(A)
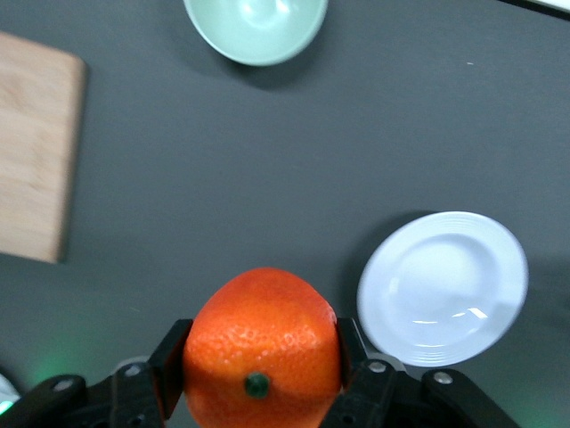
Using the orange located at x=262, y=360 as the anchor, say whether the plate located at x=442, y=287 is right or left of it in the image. right
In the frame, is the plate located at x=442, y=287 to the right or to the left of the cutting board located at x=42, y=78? right
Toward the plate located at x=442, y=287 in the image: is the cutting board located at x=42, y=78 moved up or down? down
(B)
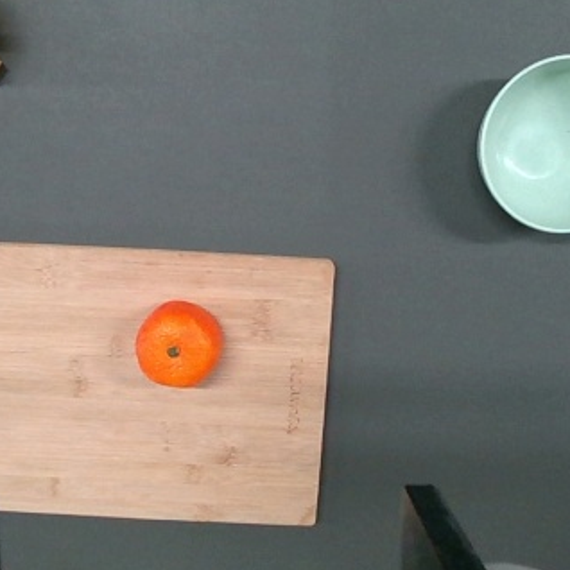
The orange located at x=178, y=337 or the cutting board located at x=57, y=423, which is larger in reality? the cutting board
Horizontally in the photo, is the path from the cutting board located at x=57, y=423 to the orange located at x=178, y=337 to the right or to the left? right
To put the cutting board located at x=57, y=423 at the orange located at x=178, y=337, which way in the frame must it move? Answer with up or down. up
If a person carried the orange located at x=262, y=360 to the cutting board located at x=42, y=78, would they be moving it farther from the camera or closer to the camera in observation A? farther
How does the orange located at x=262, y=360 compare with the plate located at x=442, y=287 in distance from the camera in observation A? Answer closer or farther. closer
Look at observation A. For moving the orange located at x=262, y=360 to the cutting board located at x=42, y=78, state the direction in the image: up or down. up
